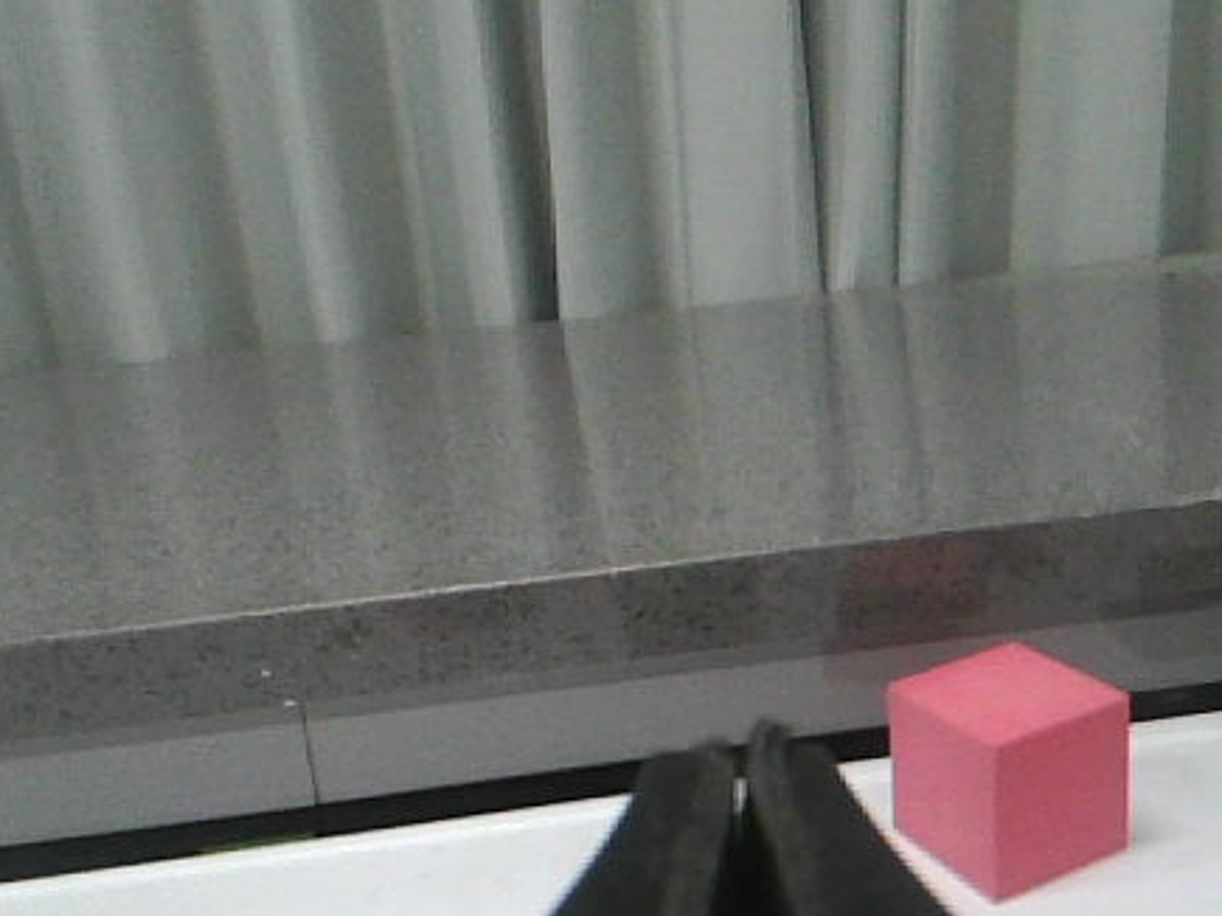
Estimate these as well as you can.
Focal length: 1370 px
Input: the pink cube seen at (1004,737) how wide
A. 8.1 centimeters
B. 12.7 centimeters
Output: A
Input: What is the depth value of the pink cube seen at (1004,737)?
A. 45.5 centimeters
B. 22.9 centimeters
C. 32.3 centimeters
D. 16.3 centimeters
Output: A
